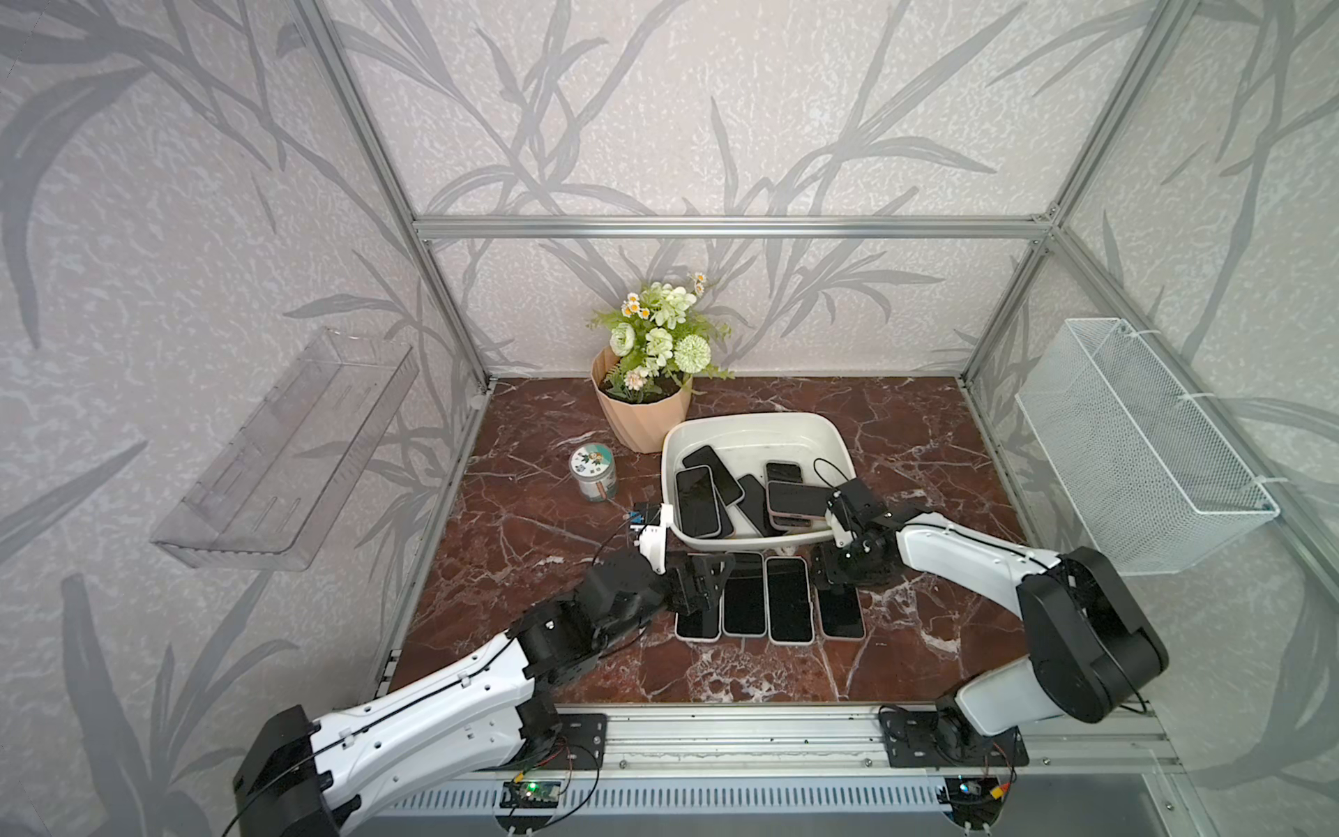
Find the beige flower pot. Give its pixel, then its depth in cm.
(643, 427), 98.6 cm
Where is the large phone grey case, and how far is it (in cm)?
(702, 519), 94.9 cm
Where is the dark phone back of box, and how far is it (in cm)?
(705, 459), 105.7 cm
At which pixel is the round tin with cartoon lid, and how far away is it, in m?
(592, 462), 0.972 m
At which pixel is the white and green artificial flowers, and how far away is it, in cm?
(660, 346), 85.7 cm
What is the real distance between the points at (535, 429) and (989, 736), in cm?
95.3
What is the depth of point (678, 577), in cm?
64.3
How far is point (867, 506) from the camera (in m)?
0.736
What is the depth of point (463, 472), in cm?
107.0
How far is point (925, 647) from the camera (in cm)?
83.9
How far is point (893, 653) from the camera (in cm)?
83.3
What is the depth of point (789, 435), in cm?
107.3
